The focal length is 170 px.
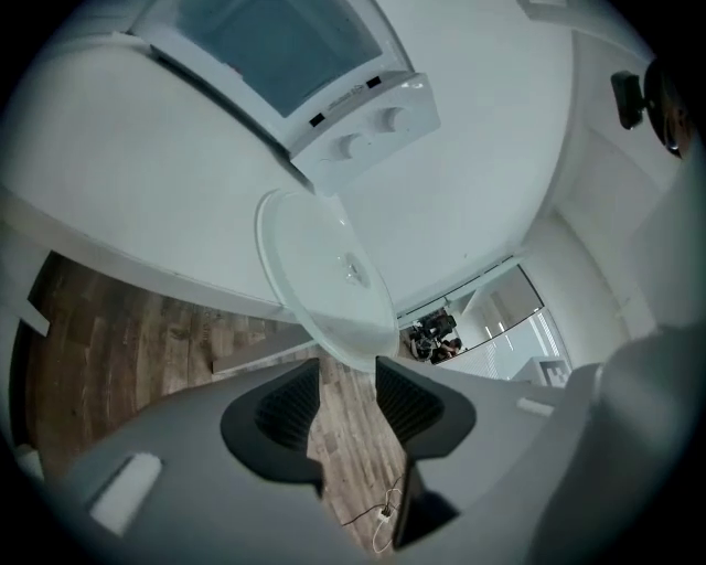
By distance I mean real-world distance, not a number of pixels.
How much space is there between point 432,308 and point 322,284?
2.231 meters

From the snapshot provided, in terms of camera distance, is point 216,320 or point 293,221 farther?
point 216,320

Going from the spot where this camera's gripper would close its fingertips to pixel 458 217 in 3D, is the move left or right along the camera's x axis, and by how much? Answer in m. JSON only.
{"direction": "right", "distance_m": 0.701}

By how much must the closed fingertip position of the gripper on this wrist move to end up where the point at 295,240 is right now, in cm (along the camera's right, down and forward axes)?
(-6.5, -9.3, 5.3)

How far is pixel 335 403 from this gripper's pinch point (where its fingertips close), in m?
1.493

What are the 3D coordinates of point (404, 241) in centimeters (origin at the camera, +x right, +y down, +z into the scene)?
(34.4, -24.2, 102.4)

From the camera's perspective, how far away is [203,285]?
7.4 cm

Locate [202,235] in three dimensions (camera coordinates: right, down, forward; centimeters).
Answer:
(-9.0, -2.6, 8.0)

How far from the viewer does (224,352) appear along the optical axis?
0.645 m

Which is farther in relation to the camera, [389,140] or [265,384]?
[389,140]

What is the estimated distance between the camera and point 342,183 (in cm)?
26.4

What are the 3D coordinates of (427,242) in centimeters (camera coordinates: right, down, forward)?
(53.9, -25.6, 109.1)

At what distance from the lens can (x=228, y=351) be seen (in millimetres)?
668

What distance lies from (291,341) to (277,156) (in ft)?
1.187

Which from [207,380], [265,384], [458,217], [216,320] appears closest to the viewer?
[265,384]

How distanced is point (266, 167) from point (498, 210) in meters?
1.496

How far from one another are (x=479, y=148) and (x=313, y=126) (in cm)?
85.1

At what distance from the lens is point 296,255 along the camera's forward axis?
152 mm

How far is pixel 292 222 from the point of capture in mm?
174

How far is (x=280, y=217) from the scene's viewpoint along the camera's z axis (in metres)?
0.158

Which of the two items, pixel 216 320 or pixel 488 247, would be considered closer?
pixel 216 320

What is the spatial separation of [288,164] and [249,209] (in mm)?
176

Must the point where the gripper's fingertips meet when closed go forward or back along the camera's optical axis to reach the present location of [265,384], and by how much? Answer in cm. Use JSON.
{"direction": "back", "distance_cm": 4.3}

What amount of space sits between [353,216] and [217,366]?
0.921 m

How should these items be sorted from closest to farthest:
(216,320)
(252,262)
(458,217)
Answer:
(252,262)
(216,320)
(458,217)

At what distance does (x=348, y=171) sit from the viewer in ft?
0.807

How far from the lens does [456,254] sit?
134.2cm
